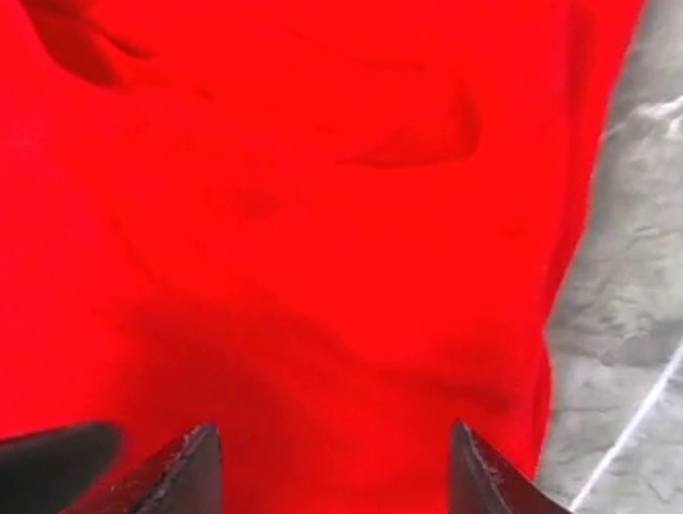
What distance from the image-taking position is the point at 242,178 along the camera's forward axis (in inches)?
8.76

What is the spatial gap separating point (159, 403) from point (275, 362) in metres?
0.042

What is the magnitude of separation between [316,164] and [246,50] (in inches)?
1.39

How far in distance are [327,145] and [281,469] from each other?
0.092m

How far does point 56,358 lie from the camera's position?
0.247 m

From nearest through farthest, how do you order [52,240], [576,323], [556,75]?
[556,75], [576,323], [52,240]

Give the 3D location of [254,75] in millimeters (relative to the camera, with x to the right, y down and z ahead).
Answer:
(-23, -47, 221)

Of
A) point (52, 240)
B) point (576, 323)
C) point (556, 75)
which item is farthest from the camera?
point (52, 240)

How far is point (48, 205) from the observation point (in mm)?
237

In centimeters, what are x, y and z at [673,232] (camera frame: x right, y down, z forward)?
(8.6, -0.6, 20.9)

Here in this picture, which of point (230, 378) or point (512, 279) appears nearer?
point (512, 279)

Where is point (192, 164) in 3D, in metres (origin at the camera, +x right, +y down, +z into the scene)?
(-0.040, -0.025, 0.225)

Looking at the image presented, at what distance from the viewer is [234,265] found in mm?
221

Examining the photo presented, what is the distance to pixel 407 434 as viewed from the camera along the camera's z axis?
0.719 feet

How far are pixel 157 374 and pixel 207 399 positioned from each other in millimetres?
17

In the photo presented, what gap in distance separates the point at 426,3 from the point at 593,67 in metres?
0.044

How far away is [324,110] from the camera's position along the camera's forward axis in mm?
218

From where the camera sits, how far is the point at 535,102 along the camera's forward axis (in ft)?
0.652

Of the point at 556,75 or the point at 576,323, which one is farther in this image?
the point at 576,323

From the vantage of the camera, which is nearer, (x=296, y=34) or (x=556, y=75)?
(x=556, y=75)

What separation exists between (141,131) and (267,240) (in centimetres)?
4.6

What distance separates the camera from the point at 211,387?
232 mm

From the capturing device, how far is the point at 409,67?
0.213 m
